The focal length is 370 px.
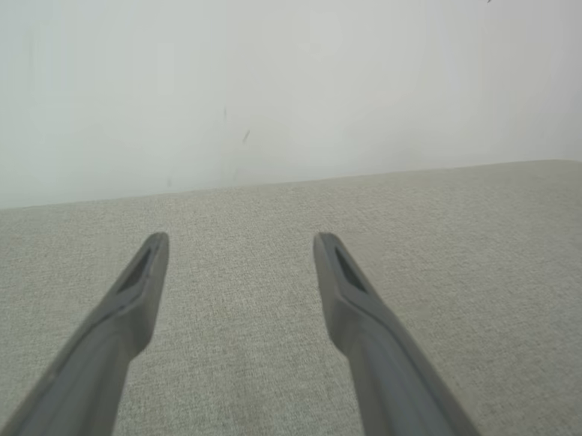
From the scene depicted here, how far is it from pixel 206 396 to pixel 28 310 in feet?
0.42

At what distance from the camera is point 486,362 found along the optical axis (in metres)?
0.22

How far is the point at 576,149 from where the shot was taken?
0.84 metres

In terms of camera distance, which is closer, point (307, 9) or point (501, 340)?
point (501, 340)

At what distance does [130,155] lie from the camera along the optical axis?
483 mm

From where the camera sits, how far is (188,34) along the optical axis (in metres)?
0.44

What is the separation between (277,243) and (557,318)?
0.624 ft

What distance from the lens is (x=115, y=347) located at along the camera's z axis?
0.07 metres

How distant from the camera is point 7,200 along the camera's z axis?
445mm

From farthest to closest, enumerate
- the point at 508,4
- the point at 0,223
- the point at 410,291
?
the point at 508,4 → the point at 0,223 → the point at 410,291

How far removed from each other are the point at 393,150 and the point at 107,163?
0.46m

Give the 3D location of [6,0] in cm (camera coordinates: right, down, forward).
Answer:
(-31.2, -24.1, 34.4)

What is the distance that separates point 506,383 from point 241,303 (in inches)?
5.94

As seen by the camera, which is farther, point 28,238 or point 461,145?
point 461,145

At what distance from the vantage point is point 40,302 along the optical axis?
0.21m

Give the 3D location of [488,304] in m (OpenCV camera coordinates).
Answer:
(0.127, 0.056, 0.261)

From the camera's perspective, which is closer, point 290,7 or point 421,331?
point 421,331

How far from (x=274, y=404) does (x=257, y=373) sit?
1.8 cm

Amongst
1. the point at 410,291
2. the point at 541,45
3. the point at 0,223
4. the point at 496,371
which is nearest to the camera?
the point at 496,371

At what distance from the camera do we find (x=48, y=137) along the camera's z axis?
429 millimetres

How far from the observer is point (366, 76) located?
560 millimetres

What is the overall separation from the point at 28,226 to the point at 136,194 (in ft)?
0.75

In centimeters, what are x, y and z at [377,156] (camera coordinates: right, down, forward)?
(14.2, -10.5, 64.4)
